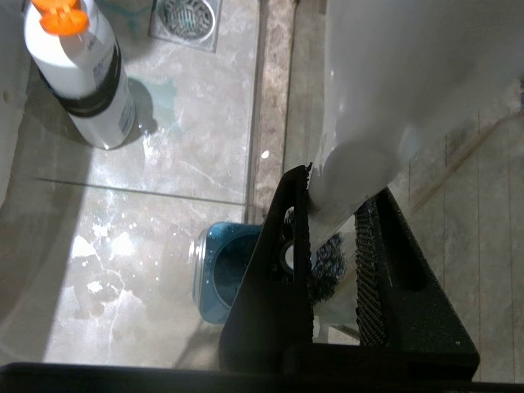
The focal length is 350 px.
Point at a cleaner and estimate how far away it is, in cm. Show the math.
Position in the image: (78, 76)
Opposite edges: (48, 87), (119, 50)
Apparent span = √((119 − 48)² + (87 − 50)²) = 80 px
Physical span ≈ 7.3 cm
Distance = focal length × physical span / apparent span = 350 × 7.3 / 80 = 31.9 cm
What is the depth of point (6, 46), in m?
0.433
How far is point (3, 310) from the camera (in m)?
0.424
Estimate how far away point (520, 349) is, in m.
0.634
